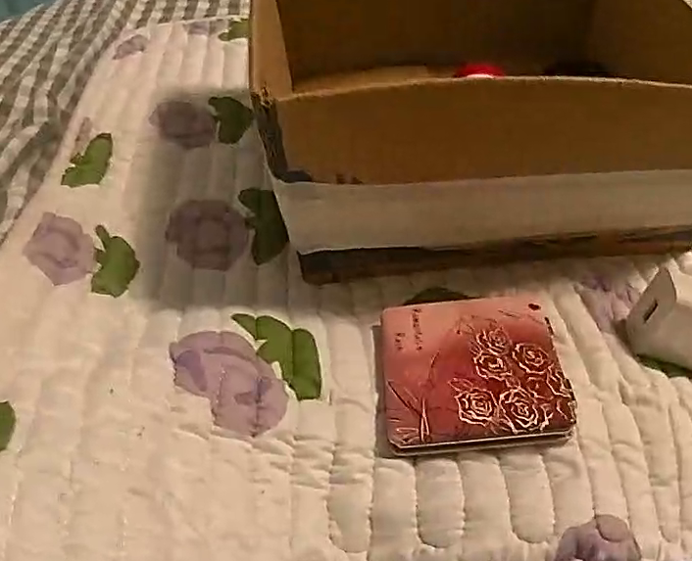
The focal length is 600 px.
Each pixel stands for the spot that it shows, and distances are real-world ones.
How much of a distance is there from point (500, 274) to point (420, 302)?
42mm

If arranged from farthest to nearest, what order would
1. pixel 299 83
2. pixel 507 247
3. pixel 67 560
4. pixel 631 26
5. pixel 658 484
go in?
1. pixel 299 83
2. pixel 631 26
3. pixel 507 247
4. pixel 658 484
5. pixel 67 560

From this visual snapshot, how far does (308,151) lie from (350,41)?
0.19m

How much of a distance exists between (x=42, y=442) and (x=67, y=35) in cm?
41.2

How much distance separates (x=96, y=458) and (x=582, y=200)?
8.68 inches

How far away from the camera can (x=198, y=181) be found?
0.32m

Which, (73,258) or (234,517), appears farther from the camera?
(73,258)

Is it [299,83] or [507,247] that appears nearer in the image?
[507,247]

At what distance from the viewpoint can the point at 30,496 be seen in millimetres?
125

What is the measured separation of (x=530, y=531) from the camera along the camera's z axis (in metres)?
0.18

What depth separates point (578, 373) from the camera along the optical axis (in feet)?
0.74

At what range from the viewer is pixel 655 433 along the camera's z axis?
207 millimetres

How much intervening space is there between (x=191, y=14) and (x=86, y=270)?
0.32 metres

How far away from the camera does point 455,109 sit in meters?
0.21

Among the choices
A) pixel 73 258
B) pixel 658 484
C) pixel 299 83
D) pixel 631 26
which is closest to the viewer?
pixel 658 484

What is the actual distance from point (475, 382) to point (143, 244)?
170 millimetres

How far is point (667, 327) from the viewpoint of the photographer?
22.8 cm

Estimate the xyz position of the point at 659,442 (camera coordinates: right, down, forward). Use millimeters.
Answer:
(122, 55, 205)

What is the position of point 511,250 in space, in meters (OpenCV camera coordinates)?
(0.077, -0.017, 0.278)

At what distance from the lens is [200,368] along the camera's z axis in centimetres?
19.5

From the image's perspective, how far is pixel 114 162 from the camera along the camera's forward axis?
0.32 meters

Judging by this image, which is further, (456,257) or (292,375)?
(456,257)

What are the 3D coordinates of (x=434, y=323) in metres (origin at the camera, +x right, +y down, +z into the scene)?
(0.035, 0.016, 0.238)
